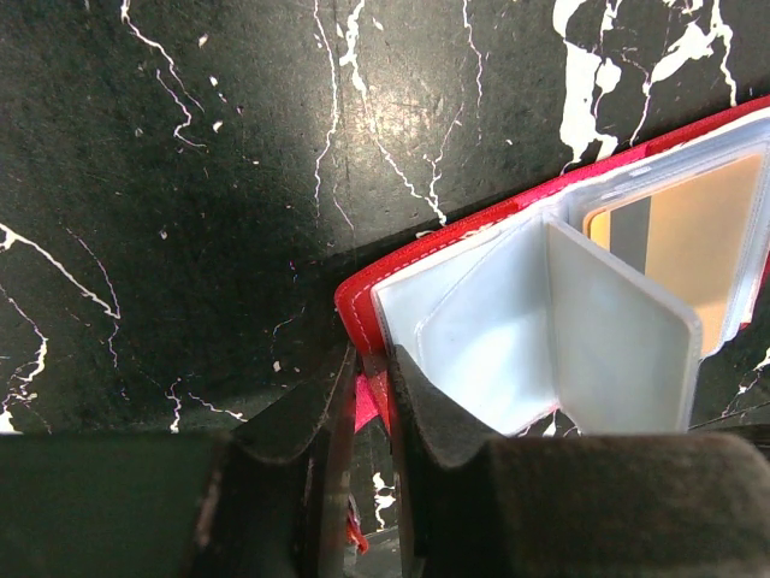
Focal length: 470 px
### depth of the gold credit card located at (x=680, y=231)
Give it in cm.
roughly 14.5 cm

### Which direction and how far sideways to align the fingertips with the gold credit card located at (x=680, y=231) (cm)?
right by 9.6 cm

